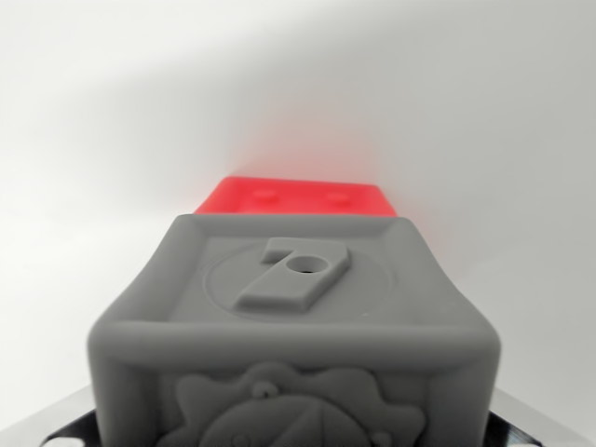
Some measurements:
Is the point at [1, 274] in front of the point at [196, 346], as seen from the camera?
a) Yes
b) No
b)
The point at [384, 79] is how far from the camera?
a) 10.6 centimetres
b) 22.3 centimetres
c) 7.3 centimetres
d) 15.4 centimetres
d)
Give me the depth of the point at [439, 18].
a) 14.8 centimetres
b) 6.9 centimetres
a)
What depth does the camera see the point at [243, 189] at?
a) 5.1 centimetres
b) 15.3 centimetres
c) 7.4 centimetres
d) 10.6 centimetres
b)
